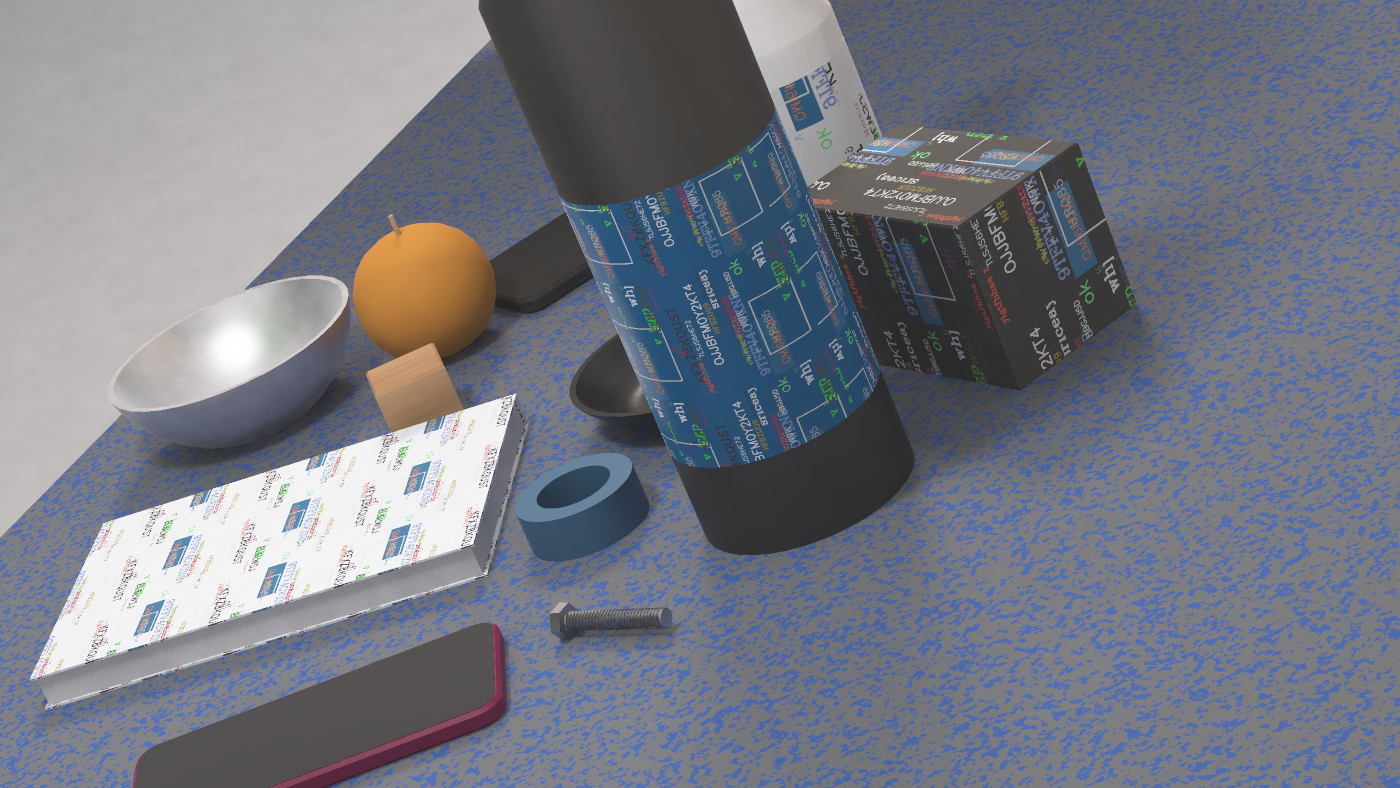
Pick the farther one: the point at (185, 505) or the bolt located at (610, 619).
The point at (185, 505).
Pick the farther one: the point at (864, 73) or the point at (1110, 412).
The point at (864, 73).
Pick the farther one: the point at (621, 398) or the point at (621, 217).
The point at (621, 398).
